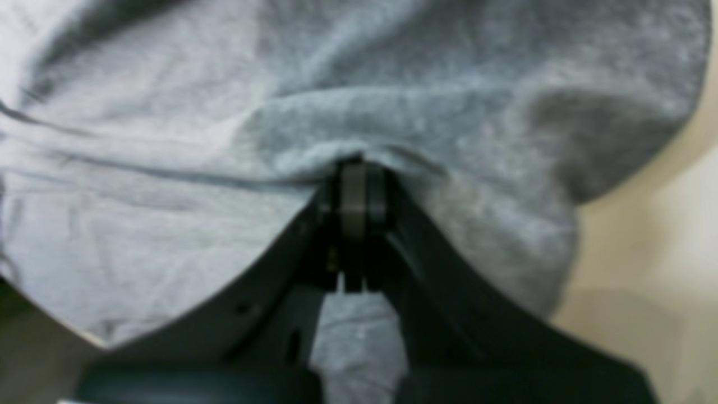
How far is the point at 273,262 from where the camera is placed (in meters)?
0.072

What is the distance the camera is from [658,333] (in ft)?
0.398

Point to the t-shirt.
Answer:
[348,111]

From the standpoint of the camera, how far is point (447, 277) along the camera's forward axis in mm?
67
